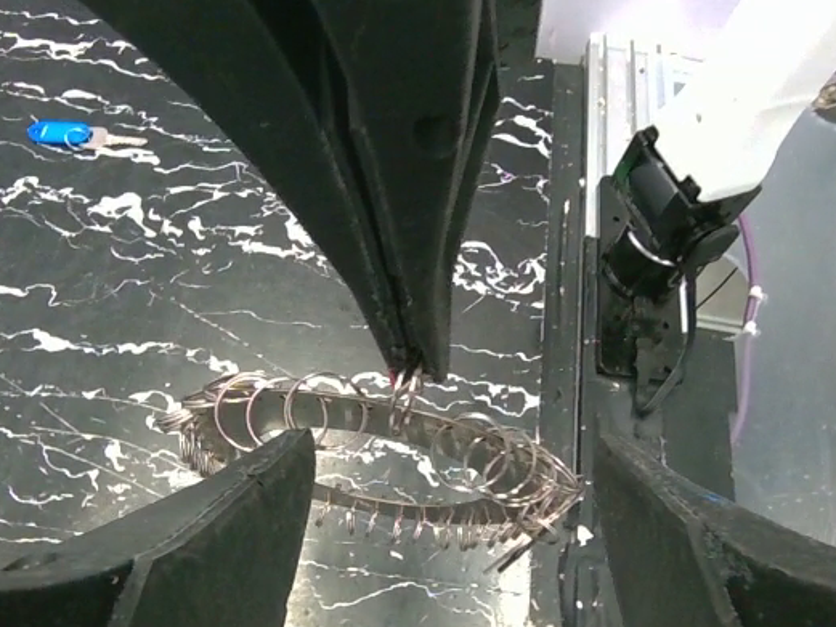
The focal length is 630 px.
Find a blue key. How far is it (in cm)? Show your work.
Location: (48, 132)
Endpoints: (28, 133), (92, 133)
Size in pixels = 92 − 28 = 64 px
Real size ≈ 5.1 cm
Depth = focal length × real size / size in pixels = 630 × 5.1 / 64 = 50.2 cm
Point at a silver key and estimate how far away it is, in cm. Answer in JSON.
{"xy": [98, 137], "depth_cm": 52.6}
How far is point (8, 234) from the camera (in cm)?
47.8
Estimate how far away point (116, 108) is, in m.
0.54
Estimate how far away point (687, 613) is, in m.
0.08
